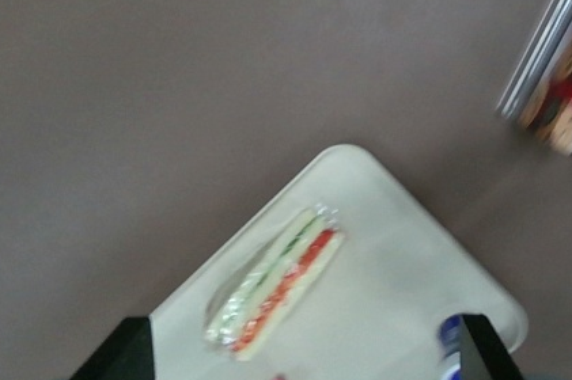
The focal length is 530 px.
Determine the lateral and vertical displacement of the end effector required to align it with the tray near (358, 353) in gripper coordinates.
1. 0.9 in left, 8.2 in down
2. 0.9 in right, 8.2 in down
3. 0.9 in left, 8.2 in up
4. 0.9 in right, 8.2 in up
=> 2
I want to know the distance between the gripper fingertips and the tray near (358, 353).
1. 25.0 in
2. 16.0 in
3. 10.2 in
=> 2
